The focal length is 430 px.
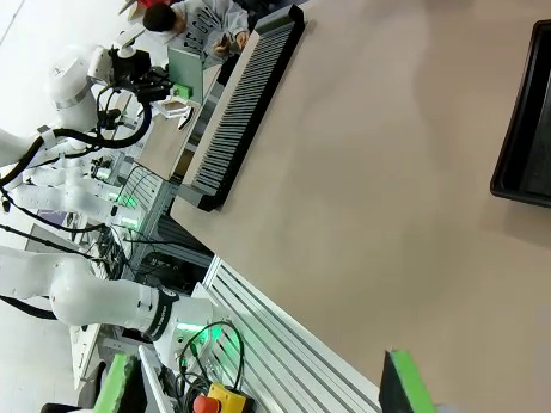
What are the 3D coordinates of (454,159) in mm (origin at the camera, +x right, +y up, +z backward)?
(188, 52, -425)

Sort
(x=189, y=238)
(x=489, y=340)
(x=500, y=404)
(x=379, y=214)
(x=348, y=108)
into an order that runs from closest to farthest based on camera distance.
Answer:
(x=500, y=404) → (x=489, y=340) → (x=379, y=214) → (x=348, y=108) → (x=189, y=238)

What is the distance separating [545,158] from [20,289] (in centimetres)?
93.1

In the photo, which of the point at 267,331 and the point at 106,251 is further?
the point at 106,251

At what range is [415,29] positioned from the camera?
559 millimetres

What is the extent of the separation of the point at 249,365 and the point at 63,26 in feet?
15.77

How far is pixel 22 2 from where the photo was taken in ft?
12.97

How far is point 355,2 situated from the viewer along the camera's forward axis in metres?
0.74

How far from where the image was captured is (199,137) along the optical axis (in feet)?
6.46

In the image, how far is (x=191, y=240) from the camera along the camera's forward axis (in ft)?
7.06

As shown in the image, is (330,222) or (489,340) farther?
(330,222)

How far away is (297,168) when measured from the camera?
68.8 cm

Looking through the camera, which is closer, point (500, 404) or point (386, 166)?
point (500, 404)

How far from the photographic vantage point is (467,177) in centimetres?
40.2

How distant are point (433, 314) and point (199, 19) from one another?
8.200 feet

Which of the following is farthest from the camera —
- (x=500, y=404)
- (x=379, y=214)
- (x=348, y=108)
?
(x=348, y=108)

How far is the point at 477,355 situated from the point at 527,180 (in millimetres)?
155

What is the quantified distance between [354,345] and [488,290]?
0.16 metres

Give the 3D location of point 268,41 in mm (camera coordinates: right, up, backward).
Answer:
(-13, 389, -960)

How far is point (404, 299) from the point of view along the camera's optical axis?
41.3 cm

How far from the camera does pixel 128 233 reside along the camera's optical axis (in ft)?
6.57

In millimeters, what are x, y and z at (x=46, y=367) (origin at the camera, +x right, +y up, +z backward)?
(-2380, -1648, -3806)

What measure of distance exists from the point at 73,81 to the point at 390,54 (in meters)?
0.64
